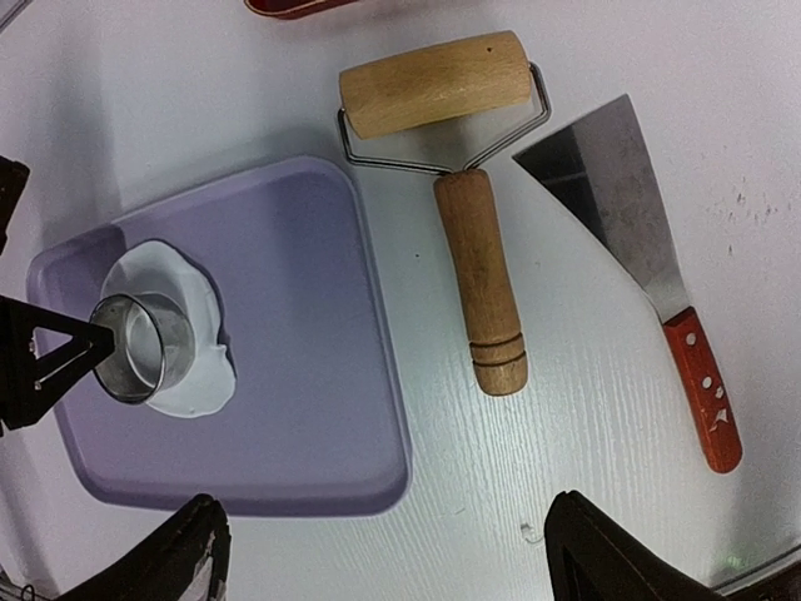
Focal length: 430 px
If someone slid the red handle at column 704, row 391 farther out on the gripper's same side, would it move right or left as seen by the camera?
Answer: right
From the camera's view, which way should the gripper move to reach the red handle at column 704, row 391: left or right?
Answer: right
